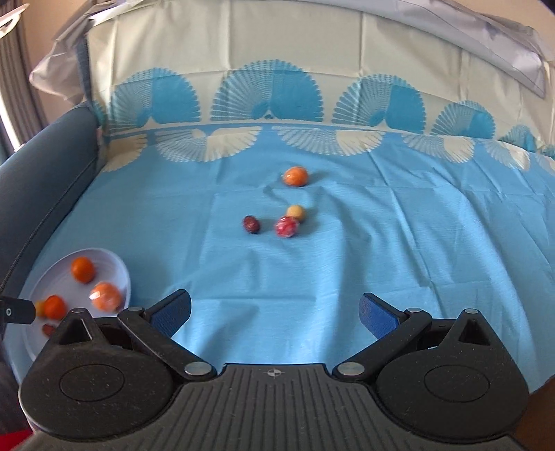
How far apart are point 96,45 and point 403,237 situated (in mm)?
864

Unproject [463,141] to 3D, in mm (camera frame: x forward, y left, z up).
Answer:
(568, -539, 262)

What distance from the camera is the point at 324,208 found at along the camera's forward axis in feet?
1.333

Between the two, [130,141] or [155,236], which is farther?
[130,141]

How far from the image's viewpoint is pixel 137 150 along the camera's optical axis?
589 millimetres

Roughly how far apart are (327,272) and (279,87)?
469 millimetres

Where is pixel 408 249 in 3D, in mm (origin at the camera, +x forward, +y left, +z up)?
(342, -192, -25)

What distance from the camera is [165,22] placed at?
436mm

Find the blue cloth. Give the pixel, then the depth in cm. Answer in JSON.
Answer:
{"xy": [381, 243], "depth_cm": 35.4}

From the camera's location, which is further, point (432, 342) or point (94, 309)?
point (94, 309)

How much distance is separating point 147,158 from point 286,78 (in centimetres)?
38.5

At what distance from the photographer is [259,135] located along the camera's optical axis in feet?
1.915

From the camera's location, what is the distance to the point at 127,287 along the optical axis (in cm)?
28.2

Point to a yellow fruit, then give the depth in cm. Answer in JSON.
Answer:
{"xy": [297, 211], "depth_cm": 37.9}

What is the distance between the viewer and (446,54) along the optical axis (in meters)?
0.474

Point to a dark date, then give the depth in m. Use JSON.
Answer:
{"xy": [251, 223], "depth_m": 0.372}

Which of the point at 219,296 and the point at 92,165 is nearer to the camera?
the point at 219,296

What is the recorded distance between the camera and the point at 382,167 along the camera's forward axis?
48.7cm

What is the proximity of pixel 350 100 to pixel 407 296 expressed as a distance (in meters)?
0.503

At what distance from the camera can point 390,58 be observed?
0.503m
